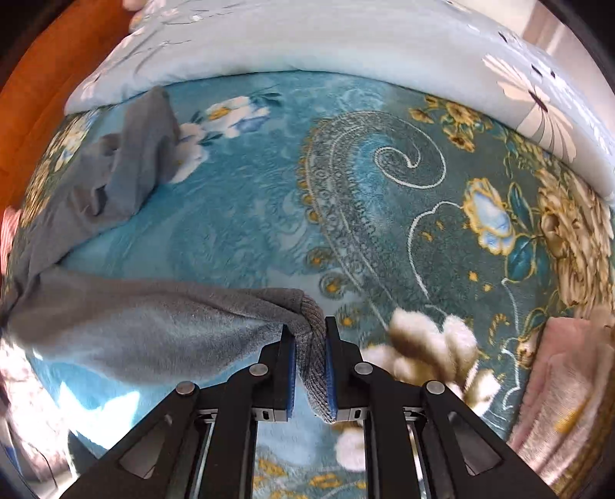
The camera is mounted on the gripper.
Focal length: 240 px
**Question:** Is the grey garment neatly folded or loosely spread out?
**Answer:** Loosely spread out

**Question:** Tell me how far into the scene the blanket at pixel x=238, y=199 sits, measured from the camera. Use m. Use a full sentence.
**Answer:** The blanket at pixel x=238, y=199 is at a depth of 0.22 metres.

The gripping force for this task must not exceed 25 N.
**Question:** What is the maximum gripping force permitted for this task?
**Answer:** 25 N

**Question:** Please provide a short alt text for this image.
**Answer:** A gripper holds part of a grey garment above a teal floral bed covering.

**Question:** Calculate the distance from the blanket at pixel x=238, y=199 to pixel x=403, y=375. Use m. Use a full sentence.
**Answer:** The straight-line distance between the blanket at pixel x=238, y=199 and pixel x=403, y=375 is 0.22 metres.

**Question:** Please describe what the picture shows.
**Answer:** A black two-jaw gripper grasps the end of a grey piece of clothing lying on a blue-green fabric with floral and paisley patterns, with other soft fabrics around the edges.

